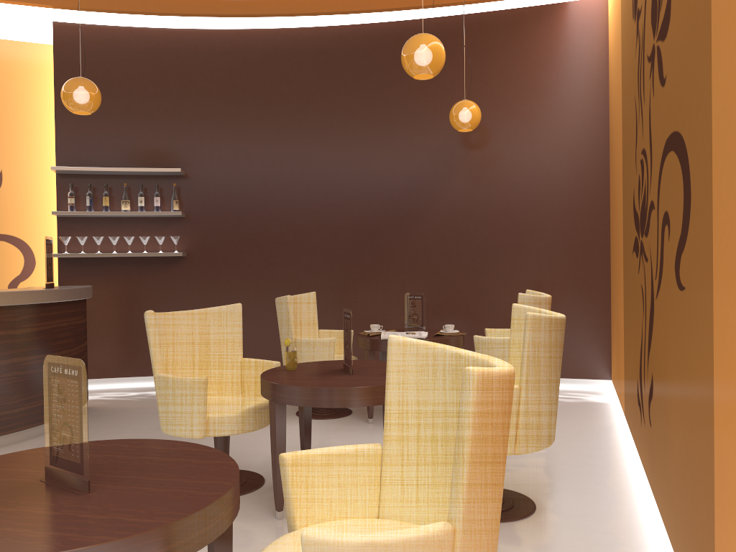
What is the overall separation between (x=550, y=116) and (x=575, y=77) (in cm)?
43

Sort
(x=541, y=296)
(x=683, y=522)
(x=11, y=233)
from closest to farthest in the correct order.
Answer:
(x=683, y=522) → (x=541, y=296) → (x=11, y=233)

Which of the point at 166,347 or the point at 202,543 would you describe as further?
the point at 166,347

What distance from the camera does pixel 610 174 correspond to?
6052mm

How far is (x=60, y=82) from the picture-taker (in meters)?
6.57

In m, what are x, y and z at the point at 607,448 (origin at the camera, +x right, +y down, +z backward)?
(1.60, 1.15, -4.24)

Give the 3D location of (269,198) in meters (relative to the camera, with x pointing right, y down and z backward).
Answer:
(-1.05, -0.83, -6.85)

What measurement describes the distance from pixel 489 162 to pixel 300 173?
6.53 ft

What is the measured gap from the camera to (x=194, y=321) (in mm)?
3903

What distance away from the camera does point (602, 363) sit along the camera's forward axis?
244 inches

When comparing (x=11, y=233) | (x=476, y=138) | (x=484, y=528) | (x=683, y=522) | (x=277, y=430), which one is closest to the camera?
(x=484, y=528)

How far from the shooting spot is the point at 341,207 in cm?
679

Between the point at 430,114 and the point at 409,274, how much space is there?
1670 millimetres

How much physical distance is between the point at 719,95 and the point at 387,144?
5.16m

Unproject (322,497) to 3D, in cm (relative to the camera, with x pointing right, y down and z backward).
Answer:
(-14, 68, -194)

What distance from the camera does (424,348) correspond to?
1963mm

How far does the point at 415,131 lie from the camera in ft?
21.8

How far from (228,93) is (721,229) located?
5.99 m

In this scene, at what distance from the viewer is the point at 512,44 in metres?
6.40

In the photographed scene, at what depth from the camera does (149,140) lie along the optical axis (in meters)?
6.76

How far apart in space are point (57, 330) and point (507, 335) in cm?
368

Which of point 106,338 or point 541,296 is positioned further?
point 106,338

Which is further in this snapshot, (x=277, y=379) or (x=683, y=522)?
(x=277, y=379)
